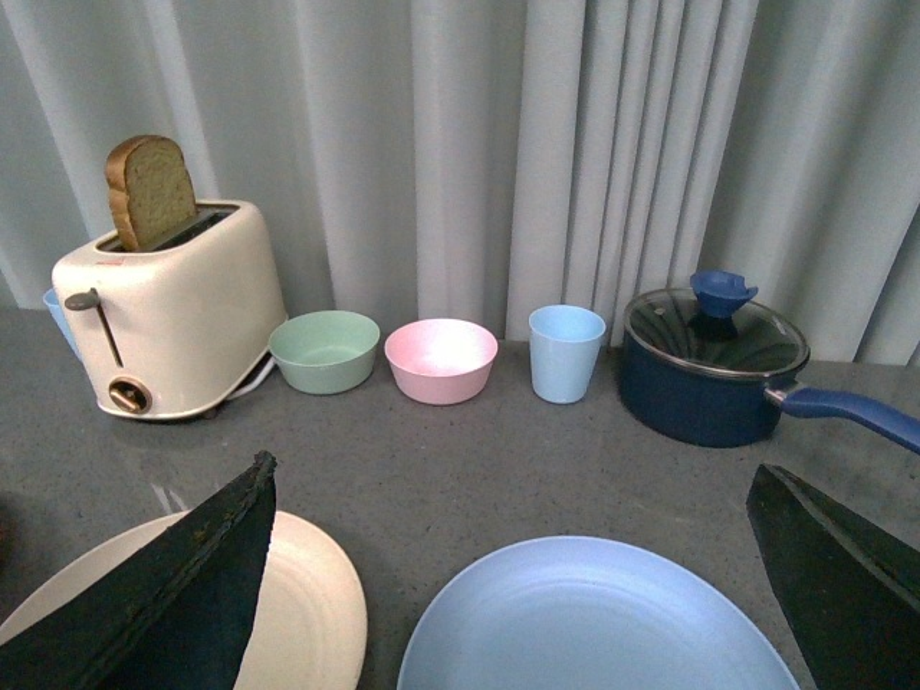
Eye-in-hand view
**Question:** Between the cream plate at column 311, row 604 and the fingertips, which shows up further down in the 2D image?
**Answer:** the cream plate at column 311, row 604

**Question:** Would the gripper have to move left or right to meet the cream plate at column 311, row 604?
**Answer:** left

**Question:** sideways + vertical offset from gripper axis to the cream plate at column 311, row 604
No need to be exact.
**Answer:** left by 10 cm, down by 25 cm

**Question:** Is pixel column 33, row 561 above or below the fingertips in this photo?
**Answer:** below

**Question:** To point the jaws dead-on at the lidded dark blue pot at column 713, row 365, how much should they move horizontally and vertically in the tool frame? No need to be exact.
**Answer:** right by 21 cm, down by 18 cm

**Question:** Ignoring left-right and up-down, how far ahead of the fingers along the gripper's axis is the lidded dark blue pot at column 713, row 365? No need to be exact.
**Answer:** 34 cm

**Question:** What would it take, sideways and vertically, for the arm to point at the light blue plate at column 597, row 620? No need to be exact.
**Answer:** right by 8 cm, down by 27 cm

